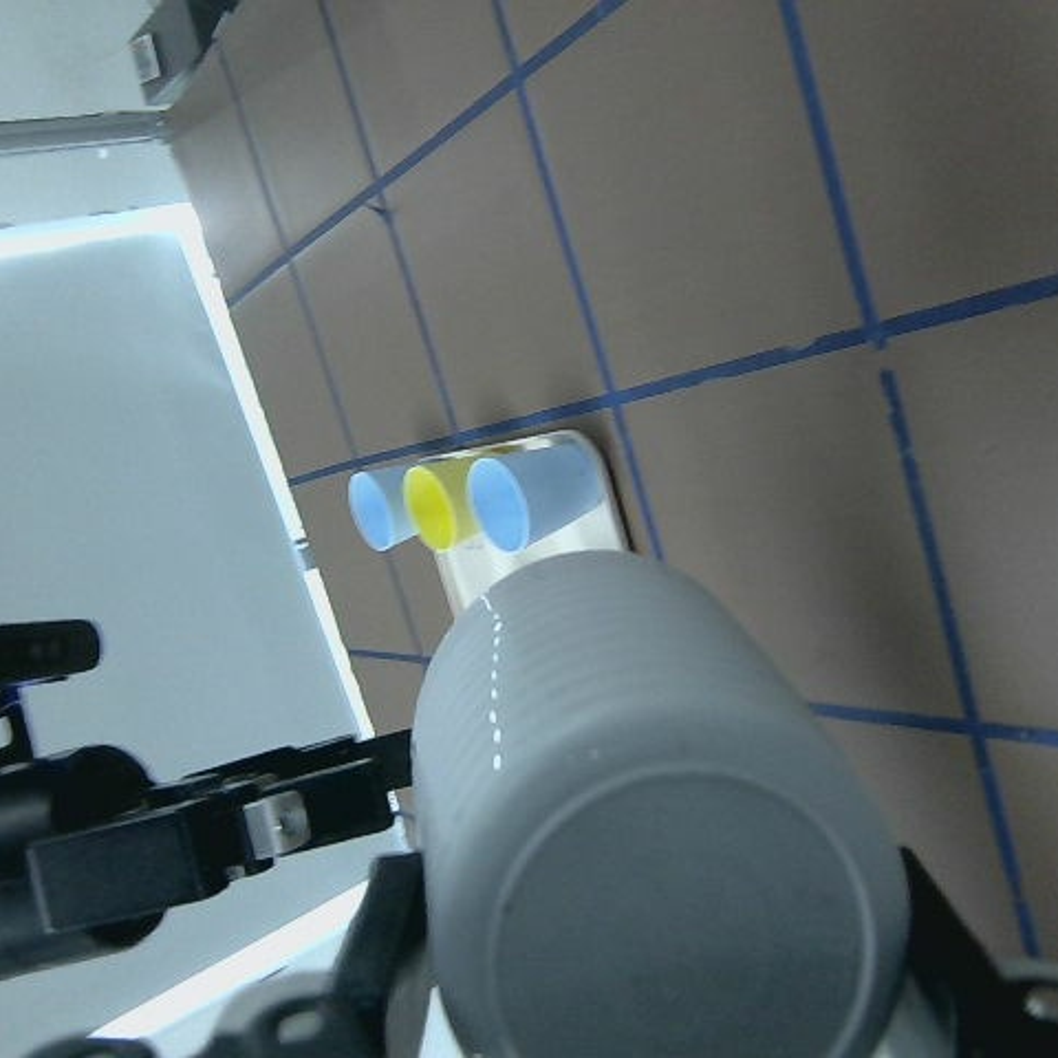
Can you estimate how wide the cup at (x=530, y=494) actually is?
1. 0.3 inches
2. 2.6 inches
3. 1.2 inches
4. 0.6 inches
2
